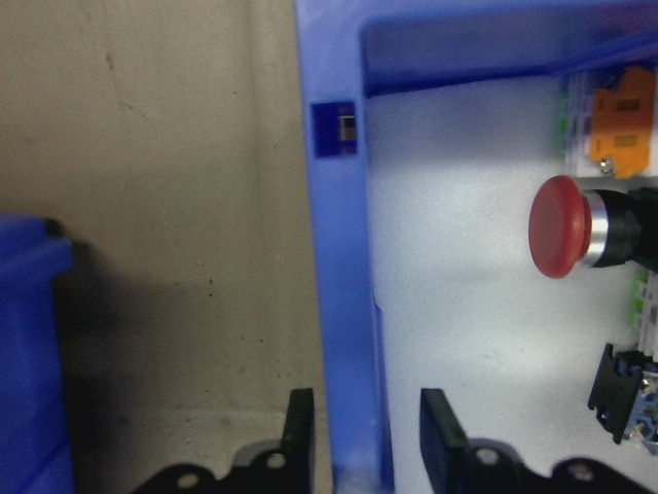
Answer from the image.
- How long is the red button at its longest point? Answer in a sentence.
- The estimated length of the red button is 4.6 cm.
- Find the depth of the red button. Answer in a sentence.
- From the lens, the red button is about 20.4 cm away.
